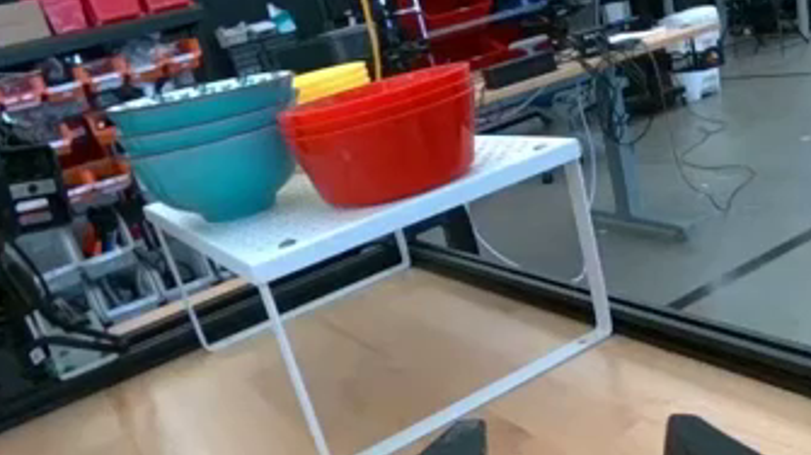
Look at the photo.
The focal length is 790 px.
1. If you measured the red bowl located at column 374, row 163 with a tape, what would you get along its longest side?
3.8 inches
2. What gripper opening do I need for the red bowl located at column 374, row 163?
1.9 inches
